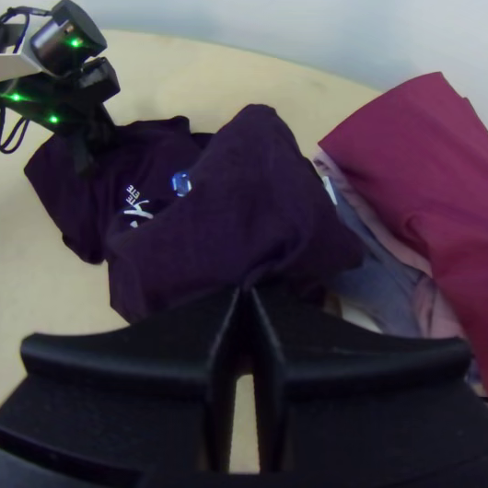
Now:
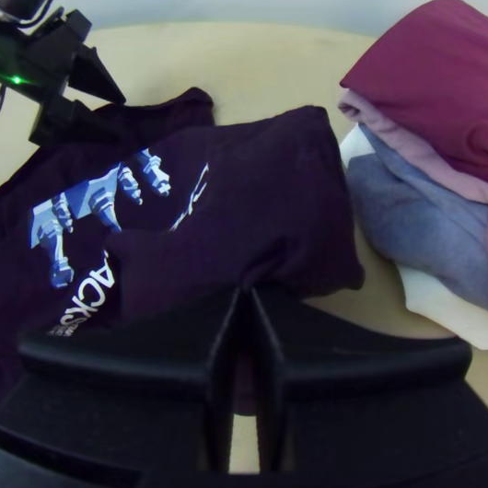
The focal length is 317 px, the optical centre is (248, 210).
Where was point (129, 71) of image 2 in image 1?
[133, 81]
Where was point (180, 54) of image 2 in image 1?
[182, 73]
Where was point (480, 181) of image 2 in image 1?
[414, 252]
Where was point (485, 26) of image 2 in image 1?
[458, 112]
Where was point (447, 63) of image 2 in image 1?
[409, 148]
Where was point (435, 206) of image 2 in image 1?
[377, 260]
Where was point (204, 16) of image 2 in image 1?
[211, 34]
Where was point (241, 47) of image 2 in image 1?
[239, 76]
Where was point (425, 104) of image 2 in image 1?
[381, 182]
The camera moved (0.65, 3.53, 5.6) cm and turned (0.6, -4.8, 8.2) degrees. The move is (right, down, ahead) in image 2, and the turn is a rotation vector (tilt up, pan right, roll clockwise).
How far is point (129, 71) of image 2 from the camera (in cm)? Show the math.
In image 1: (133, 81)
Lens distortion: too large to triangulate
Estimated depth ≈ 44.7 cm
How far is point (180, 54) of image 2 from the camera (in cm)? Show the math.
In image 1: (182, 73)
Lens distortion: too large to triangulate
Estimated depth ≈ 44.9 cm
